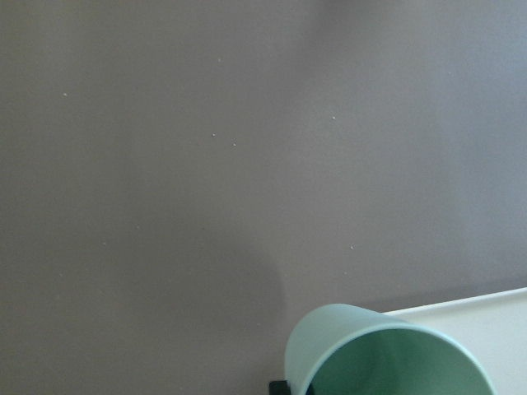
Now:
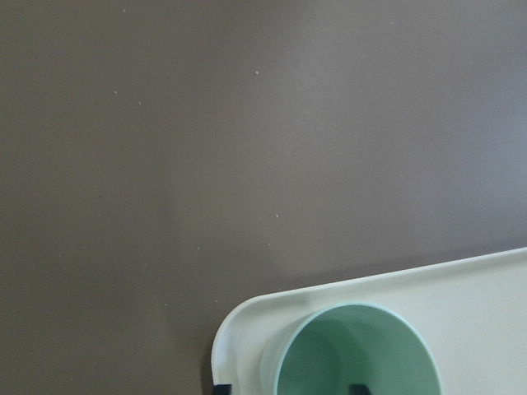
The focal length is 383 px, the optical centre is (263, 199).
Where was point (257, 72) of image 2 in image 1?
[334, 118]
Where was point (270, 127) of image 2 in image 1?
[346, 170]
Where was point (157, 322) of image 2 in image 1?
[256, 344]
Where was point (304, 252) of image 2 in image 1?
[377, 283]
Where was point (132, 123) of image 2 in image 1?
[230, 166]
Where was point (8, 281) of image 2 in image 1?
[132, 307]
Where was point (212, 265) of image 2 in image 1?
[301, 294]
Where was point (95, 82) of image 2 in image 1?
[197, 127]
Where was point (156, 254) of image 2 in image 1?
[254, 284]
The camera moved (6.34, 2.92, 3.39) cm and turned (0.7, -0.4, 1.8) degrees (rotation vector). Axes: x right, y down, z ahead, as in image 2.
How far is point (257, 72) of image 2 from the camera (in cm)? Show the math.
In image 1: (334, 118)
Lens distortion: small
Without the rotation = (334, 118) rotated by (-0.7, 0.4, -1.8) degrees = (334, 121)
Parallax in x = 334 - 257 = 77 px
Pixels from centre = 334 - 263 = 71 px
Depth = (focal length × move right - pixels from centre × move ahead) / parallax = (383 × 6.34 - 71 × 3.39) / 77 = (2428.22 - 240.69) / 77 = 2187.53 / 77 = 28.4 cm
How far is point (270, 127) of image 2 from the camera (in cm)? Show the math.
In image 1: (346, 170)
Lens distortion: small
Without the rotation = (346, 170) rotated by (-0.7, 0.4, -1.8) degrees = (348, 172)
Parallax in x = 348 - 270 = 78 px
Pixels from centre = 348 - 263 = 85 px
Depth = (focal length × move right - pixels from centre × move ahead) / parallax = (383 × 6.34 - 85 × 3.39) / 78 = (2428.22 - 288.15) / 78 = 2140.07 / 78 = 27.4 cm
